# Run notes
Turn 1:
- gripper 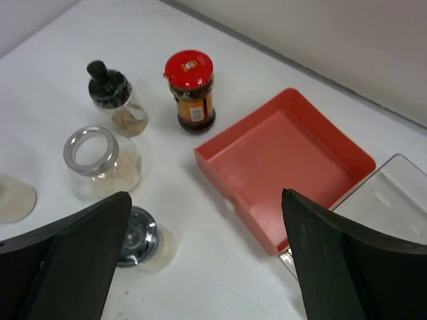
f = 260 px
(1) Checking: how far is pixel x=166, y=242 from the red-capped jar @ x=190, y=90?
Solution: 211 millimeters
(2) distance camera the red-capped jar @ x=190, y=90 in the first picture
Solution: 347 millimeters
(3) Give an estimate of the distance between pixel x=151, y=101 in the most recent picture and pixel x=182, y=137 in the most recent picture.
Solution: 98 millimeters
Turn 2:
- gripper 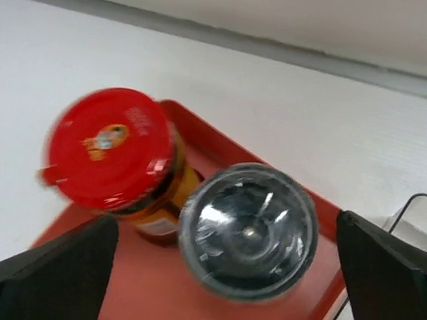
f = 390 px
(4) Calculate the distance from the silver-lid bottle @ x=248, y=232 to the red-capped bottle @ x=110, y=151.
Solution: 78 millimeters
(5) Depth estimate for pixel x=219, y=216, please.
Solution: 178 millimeters
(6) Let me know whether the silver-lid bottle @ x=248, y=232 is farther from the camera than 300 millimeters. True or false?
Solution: false
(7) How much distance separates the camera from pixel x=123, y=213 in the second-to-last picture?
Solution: 139 millimeters
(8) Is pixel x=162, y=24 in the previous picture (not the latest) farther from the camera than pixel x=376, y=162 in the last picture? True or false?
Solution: true
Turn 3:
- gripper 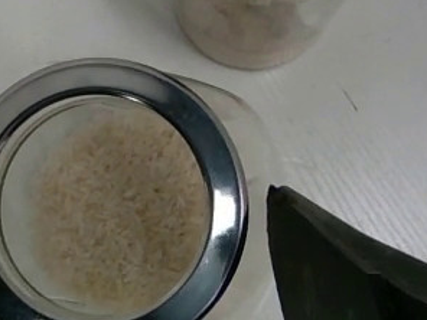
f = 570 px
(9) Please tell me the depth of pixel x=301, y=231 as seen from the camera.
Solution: 125 millimeters
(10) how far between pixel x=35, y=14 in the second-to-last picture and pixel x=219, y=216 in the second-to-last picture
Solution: 367 millimeters
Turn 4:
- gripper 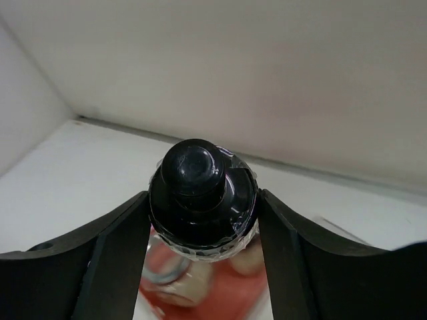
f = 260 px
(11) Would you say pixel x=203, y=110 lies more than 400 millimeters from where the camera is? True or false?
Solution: true
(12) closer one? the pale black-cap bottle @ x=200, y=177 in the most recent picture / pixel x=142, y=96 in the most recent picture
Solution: the pale black-cap bottle @ x=200, y=177 in the most recent picture
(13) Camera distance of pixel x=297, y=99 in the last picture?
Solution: 407 millimeters
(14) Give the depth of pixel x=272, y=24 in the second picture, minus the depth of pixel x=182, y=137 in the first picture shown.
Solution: -96 millimeters
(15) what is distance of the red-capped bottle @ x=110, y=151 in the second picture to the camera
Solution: 193 millimeters
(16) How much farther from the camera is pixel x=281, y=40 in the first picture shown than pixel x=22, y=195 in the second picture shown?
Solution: 172 millimeters
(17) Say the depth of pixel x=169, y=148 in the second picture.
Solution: 192 millimeters
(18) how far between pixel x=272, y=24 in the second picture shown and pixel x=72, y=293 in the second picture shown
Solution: 316 millimeters
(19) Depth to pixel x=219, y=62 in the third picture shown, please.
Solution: 234 millimeters
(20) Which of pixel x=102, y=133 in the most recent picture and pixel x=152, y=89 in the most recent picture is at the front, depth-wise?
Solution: pixel x=152, y=89 in the most recent picture
